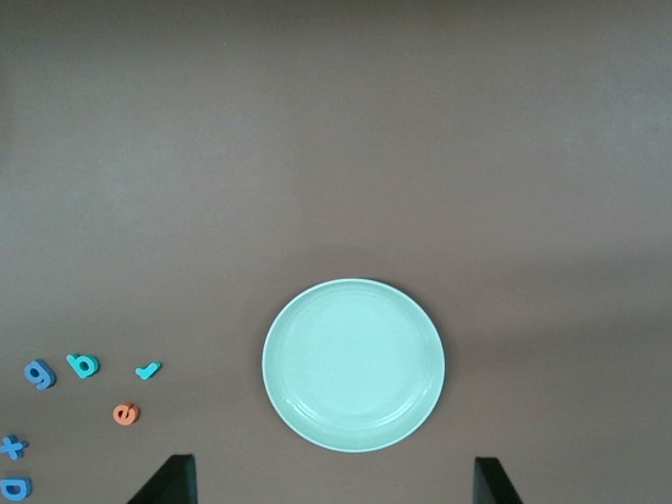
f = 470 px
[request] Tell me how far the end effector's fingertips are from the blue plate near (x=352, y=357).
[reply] It measures 37.1 centimetres.
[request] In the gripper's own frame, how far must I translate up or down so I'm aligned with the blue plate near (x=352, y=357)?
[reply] Shift 5.3 centimetres down.
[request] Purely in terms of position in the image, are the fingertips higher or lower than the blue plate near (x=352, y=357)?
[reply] The fingertips are lower in the image.
